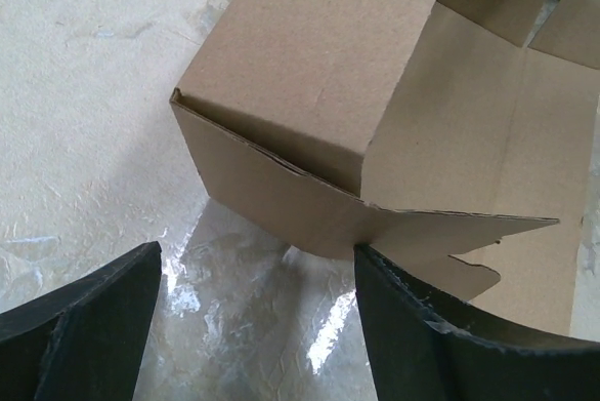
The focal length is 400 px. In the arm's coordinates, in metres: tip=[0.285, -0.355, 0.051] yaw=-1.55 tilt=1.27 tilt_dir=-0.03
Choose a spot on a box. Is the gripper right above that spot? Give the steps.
Box: pixel (365, 99)
Going straight down, the gripper lands at: (246, 275)
Gap right in the picture ≈ 0.015 m
Gap up in the picture ≈ 0.019 m
Picture right, in the arm's axes = (cos(yaw), sin(yaw)) = (cos(-1.55), sin(-1.55)) = (0.021, -1.000)
Picture up, in the arm's axes = (-sin(yaw), cos(yaw)) = (1.000, 0.021)
Move = gap right × picture right + gap up × picture up = 0.015 × (0.021, -1.000) + 0.019 × (1.000, 0.021) = (0.019, -0.015) m
New position = tip + move = (0.285, -0.355) + (0.019, -0.015) = (0.304, -0.370) m
Length of the move = √(0.019² + (-0.015)²) = 0.024 m
Lined up (within 0.02 m)? 0.024 ≥ 0.02, so no
